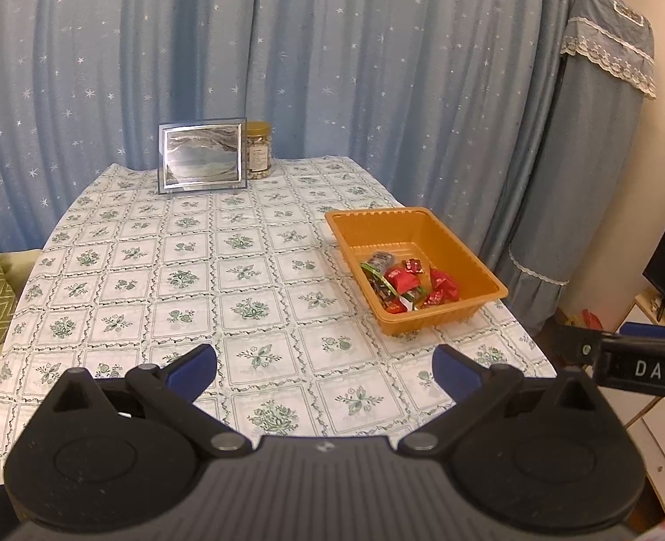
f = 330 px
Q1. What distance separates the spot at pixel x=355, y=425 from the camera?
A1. about 13.0 inches

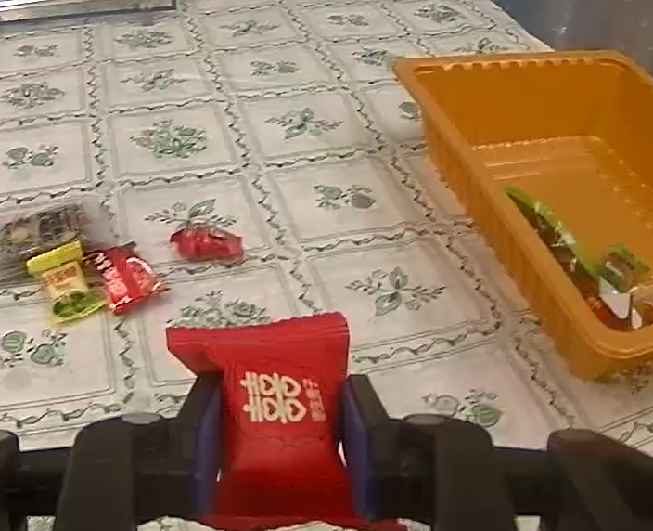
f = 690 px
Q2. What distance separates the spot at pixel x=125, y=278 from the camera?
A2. about 14.1 inches

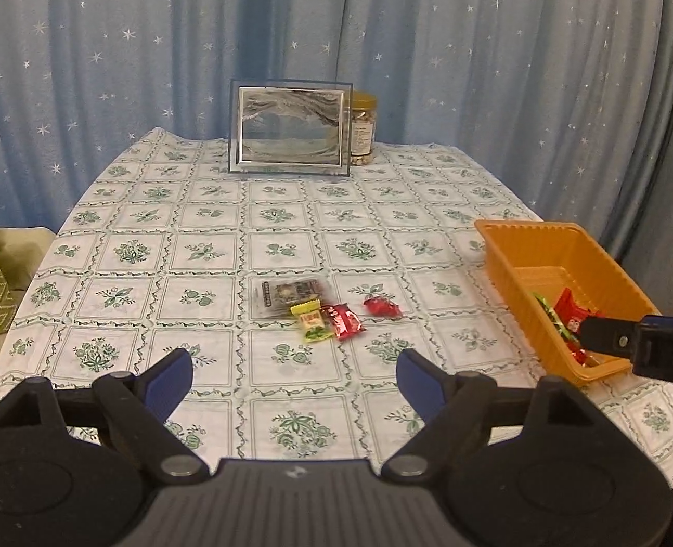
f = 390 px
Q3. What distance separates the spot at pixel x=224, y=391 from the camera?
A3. about 12.8 inches

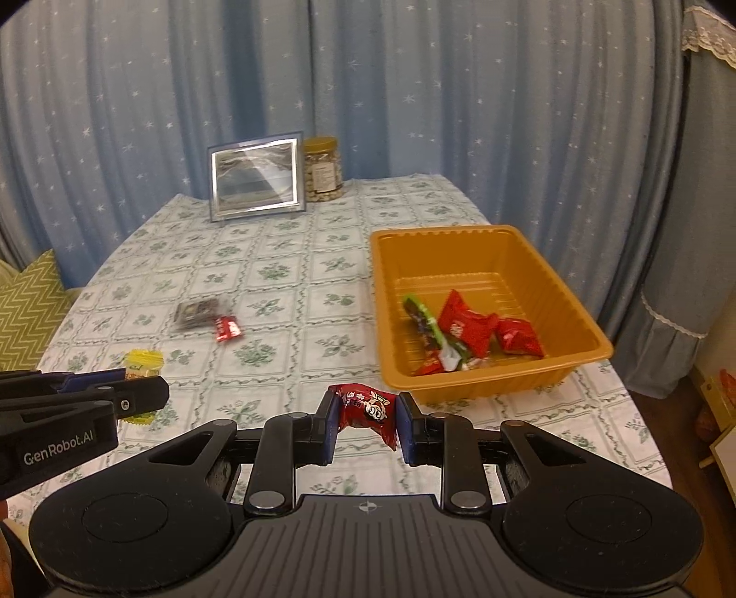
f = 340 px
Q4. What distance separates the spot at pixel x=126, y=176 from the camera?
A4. about 31.2 inches

